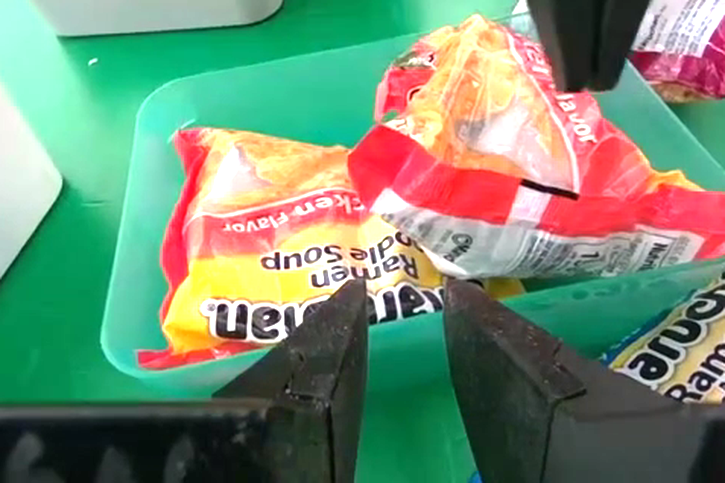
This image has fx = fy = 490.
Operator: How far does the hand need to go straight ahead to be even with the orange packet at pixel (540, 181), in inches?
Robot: 0.9 in
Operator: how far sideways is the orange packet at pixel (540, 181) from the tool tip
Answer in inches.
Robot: right 1.4 in
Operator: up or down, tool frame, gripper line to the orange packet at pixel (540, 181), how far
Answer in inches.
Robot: up 0.8 in
